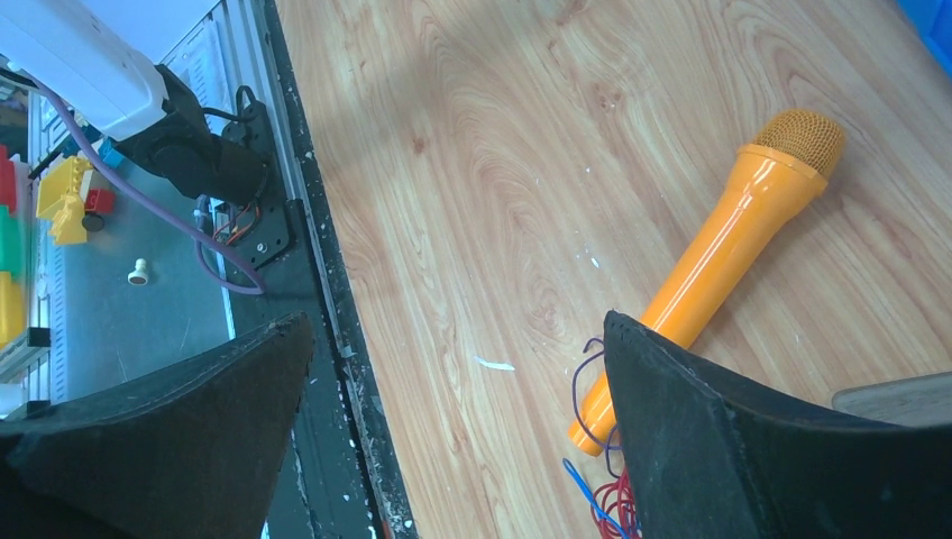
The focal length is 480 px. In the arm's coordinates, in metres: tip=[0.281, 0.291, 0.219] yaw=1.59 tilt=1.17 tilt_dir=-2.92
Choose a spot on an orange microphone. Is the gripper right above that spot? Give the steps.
Orange microphone: pixel (785, 165)
Spot straight below the gripper: (599, 357)
Error right in the image ≈ 0.116 m
Error up in the image ≈ 0.094 m
Image right, in the arm's axes = (cos(yaw), sin(yaw)) = (cos(1.59), sin(1.59)) = (-0.019, 1.000)
Image up, in the arm's axes = (-sin(yaw), cos(yaw)) = (-1.000, -0.019)
Move = error right × image right + error up × image up = 0.116 × (-0.019, 1.000) + 0.094 × (-1.000, -0.019) = (-0.096, 0.114) m
Target = tip + move = (0.281, 0.291) + (-0.096, 0.114) = (0.185, 0.405) m
Distance to move = √((-0.096)² + 0.114²) = 0.149 m
Lined up (within 0.02 m)? 0.149 ≥ 0.02, so no
